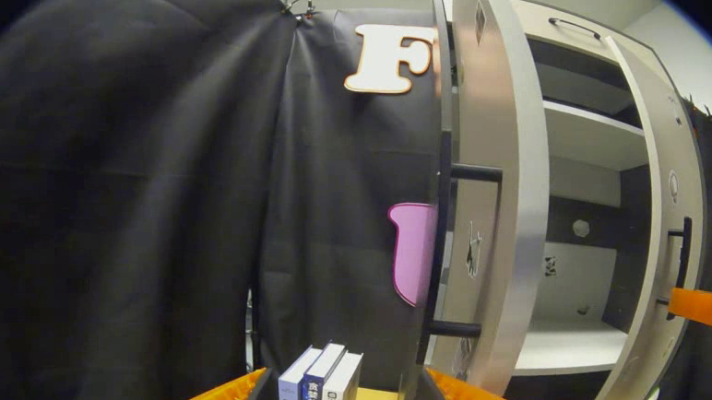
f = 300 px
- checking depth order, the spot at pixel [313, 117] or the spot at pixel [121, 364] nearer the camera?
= spot at pixel [121, 364]
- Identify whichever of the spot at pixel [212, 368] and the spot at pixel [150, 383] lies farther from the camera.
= spot at pixel [212, 368]
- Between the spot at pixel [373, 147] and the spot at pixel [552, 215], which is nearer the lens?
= spot at pixel [552, 215]
